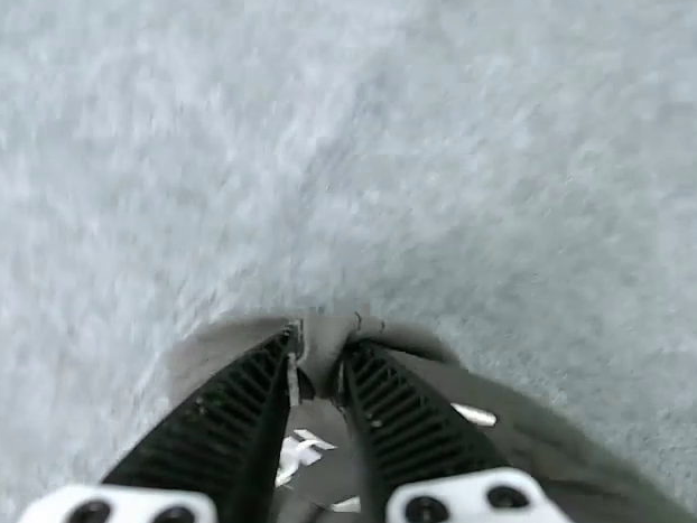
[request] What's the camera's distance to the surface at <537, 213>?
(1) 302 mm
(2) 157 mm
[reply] (1)
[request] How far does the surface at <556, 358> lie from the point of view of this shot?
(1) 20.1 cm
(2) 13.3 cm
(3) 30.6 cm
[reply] (3)
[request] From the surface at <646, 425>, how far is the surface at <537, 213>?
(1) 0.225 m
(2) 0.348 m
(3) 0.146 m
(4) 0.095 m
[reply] (3)
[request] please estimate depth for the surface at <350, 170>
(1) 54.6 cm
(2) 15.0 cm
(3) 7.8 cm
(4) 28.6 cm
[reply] (4)
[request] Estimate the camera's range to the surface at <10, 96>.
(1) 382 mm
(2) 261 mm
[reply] (2)
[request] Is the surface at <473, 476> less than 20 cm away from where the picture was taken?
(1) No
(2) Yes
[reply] (2)
